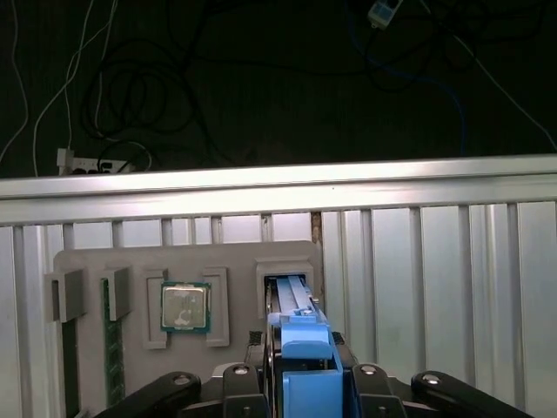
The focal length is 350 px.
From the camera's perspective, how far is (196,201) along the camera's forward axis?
10.78 inches

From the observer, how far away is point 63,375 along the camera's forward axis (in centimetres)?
25.3

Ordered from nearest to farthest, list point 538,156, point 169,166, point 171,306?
point 171,306 < point 538,156 < point 169,166

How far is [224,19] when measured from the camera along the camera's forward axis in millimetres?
1096

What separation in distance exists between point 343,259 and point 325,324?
0.524ft

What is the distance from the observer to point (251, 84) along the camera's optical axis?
110.2cm

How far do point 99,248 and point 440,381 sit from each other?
0.837 ft

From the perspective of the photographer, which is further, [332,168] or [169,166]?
[169,166]

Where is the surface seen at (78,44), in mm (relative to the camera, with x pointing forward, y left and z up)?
(1102, 647, 547)

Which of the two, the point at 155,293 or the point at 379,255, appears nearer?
the point at 155,293

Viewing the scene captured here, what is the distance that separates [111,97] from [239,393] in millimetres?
1215

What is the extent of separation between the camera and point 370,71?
110.8cm

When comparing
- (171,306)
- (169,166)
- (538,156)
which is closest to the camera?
(171,306)

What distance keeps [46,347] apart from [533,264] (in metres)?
0.40

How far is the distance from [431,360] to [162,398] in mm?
251

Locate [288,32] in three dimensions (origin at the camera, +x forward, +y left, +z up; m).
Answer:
(1.100, -0.032, 0.582)

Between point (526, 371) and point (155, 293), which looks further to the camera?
point (526, 371)

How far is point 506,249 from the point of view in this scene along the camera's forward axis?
0.908 ft

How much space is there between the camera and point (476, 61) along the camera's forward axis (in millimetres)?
1111

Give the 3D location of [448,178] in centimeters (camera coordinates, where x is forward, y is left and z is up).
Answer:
(27.5, -13.7, 2.8)

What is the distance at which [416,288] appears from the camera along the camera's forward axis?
277mm

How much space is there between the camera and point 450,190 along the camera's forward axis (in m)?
0.28

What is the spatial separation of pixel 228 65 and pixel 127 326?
100.9 cm
